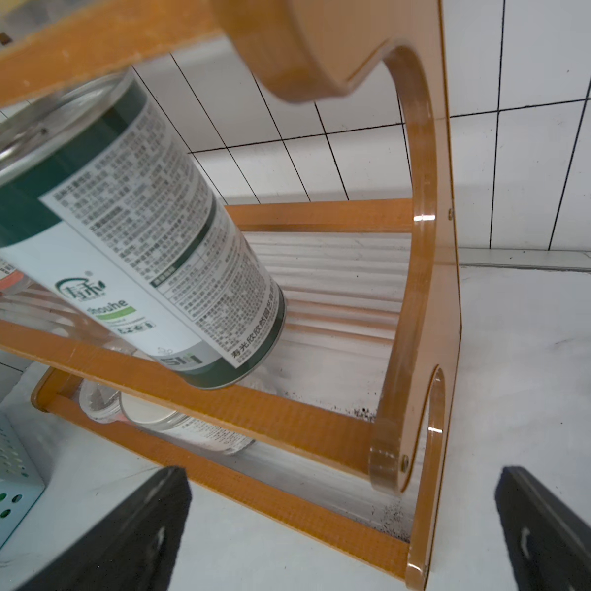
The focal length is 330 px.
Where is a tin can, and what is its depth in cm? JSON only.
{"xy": [81, 191], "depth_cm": 10.0}
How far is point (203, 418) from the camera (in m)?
0.169
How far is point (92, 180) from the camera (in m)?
0.101
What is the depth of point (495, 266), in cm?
36.7
